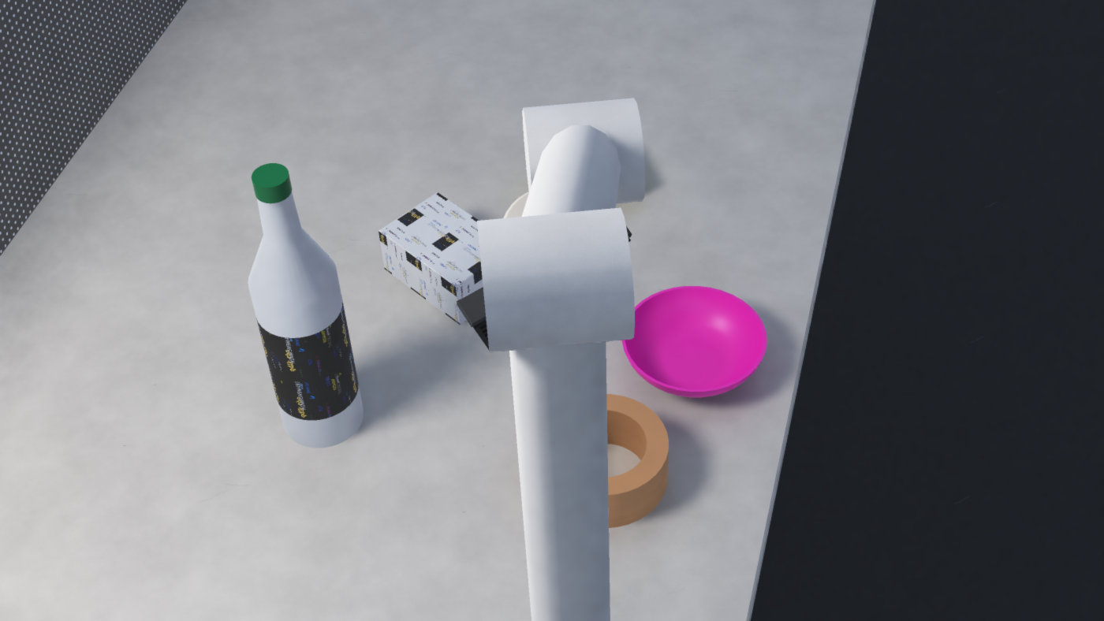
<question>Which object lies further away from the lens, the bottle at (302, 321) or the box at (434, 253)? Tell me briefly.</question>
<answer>The box.</answer>
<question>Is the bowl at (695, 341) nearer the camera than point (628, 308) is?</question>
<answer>No.</answer>
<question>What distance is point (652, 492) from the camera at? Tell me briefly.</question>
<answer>Somewhere near 1.33 m.</answer>
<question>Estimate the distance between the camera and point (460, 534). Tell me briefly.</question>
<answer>Close to 1.34 m.</answer>
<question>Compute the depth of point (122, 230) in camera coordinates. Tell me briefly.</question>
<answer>1.63 m.</answer>
